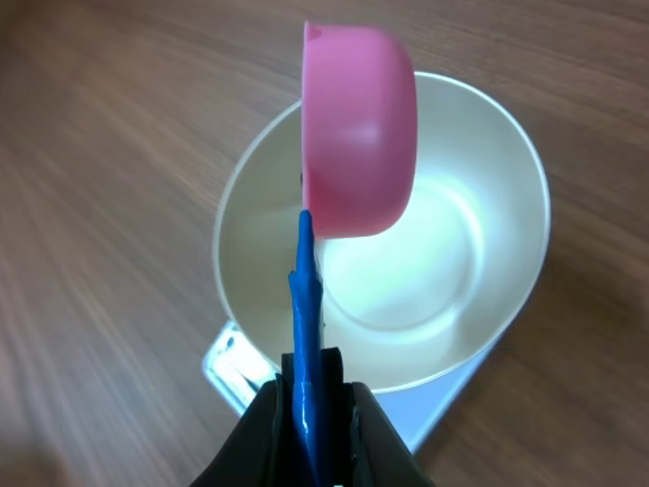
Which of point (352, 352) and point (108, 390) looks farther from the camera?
point (108, 390)

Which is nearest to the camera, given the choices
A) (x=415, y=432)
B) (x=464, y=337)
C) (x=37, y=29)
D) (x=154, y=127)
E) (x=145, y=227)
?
(x=464, y=337)

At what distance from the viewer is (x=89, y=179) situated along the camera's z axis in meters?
0.47

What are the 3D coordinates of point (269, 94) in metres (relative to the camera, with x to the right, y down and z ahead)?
(-0.051, -0.140, 0.410)

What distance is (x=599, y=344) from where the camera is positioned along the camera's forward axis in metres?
0.25

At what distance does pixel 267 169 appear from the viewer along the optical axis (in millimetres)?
265

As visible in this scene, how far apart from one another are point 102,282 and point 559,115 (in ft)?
1.35

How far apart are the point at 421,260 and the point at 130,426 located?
27.3cm

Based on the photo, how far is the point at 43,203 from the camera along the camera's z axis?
0.50 metres

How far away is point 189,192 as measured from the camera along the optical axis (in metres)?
0.41

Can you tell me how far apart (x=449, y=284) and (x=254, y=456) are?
8.00 inches

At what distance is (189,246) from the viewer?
38.7 cm

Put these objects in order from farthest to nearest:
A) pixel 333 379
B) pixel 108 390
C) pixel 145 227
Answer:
pixel 145 227
pixel 108 390
pixel 333 379

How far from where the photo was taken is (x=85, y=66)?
554 millimetres

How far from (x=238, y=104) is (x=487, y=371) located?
0.32m

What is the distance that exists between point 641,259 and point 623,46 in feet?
0.49

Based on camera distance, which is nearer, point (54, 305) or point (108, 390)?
point (108, 390)

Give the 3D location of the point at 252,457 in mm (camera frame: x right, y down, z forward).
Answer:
(-10, 31, 62)

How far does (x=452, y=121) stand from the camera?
23.7cm

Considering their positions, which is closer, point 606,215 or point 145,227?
point 606,215

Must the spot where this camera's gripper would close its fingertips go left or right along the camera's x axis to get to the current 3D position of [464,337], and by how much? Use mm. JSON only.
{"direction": "right", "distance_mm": 72}

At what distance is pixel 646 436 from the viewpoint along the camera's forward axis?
0.23 m

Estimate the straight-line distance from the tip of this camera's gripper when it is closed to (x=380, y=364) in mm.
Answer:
145

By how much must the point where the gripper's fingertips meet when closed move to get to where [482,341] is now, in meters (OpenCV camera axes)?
(0.067, 0.006, 0.086)

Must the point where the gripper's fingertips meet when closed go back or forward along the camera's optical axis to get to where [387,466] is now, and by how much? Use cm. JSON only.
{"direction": "back", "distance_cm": 3.4}

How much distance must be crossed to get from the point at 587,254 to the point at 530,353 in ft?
0.23

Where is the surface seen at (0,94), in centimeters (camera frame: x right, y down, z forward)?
(-46.9, -21.7, 62.1)
